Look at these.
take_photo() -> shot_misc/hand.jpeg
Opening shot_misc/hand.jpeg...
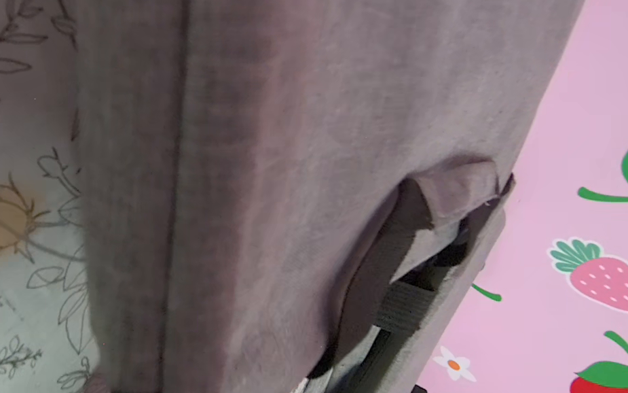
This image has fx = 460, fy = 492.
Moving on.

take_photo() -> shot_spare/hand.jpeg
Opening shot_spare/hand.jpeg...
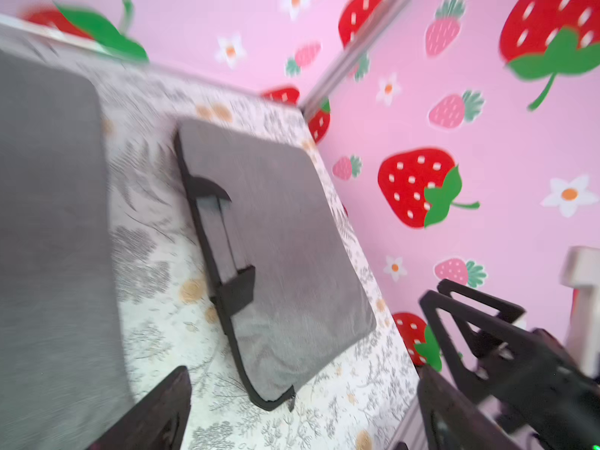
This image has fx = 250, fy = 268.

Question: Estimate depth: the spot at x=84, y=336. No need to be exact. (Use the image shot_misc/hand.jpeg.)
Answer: ~131 mm

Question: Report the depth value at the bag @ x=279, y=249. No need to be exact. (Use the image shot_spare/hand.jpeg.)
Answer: ~397 mm

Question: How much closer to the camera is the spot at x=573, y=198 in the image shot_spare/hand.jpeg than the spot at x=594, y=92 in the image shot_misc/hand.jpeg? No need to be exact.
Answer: 152 mm

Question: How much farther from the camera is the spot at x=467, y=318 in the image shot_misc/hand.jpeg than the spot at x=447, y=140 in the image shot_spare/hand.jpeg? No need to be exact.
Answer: 287 mm

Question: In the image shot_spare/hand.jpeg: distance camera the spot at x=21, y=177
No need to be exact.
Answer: ~240 mm

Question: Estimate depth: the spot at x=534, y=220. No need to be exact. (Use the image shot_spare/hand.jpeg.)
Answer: ~435 mm

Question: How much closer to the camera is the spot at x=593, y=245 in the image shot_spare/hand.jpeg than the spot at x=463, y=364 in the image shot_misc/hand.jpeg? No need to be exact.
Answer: 467 mm

